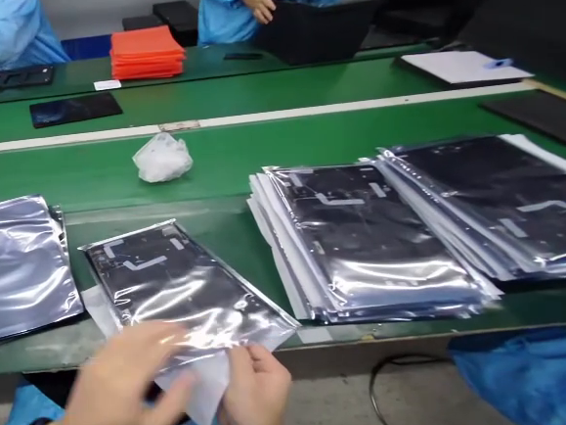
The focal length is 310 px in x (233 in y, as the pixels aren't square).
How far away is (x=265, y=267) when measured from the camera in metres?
0.55

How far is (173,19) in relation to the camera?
7.661 feet

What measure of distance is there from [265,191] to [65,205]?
37.0 centimetres

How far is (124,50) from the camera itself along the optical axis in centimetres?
89.5

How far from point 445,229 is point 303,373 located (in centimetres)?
81.6

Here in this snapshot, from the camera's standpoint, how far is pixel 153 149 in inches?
21.82

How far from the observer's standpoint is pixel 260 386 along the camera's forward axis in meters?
0.33

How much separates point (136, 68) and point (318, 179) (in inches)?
28.83

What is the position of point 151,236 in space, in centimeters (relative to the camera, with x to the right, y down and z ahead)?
(-19.4, 5.1, 50.0)

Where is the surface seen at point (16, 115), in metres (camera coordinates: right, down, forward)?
(-0.691, -0.390, 0.687)

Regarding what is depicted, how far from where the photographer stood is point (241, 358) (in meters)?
0.34

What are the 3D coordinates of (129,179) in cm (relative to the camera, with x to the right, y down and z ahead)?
(-29.9, -10.1, 63.5)

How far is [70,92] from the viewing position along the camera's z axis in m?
0.83

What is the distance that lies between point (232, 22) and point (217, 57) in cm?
20.2

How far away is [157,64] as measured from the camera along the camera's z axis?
3.004 feet

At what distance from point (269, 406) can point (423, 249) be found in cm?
34.5

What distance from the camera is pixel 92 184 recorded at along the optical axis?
594mm

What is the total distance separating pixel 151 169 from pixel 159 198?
0.266ft
